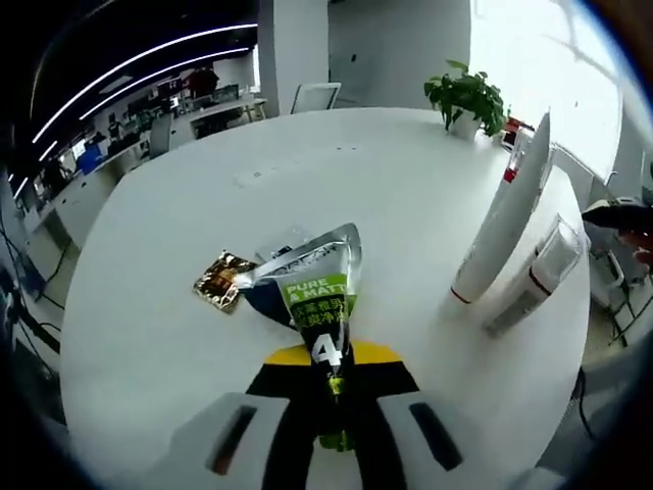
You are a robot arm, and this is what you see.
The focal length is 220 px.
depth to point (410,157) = 18 inches
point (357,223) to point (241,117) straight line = 131 inches
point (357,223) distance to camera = 11 inches
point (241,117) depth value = 104 inches
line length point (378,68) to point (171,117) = 101 inches
